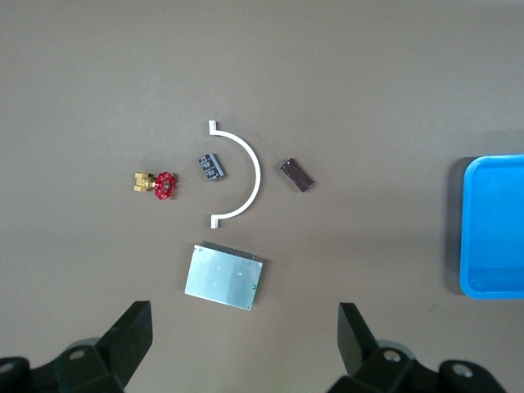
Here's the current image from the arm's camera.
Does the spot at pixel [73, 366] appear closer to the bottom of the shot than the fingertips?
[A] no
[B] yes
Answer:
[B] yes
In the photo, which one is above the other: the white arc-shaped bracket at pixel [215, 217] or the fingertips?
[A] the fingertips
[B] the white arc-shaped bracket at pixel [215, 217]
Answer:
[B] the white arc-shaped bracket at pixel [215, 217]
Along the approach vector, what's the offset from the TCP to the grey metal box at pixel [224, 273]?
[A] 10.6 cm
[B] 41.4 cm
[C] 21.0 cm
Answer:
[B] 41.4 cm
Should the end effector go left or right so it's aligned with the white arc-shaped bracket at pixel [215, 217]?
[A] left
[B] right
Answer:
[A] left
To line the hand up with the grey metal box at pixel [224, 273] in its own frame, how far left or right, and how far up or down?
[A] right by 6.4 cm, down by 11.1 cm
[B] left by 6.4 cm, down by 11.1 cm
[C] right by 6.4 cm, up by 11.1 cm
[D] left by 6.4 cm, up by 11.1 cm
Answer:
[B] left by 6.4 cm, down by 11.1 cm
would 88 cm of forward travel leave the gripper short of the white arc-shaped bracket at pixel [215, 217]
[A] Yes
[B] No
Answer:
[B] No
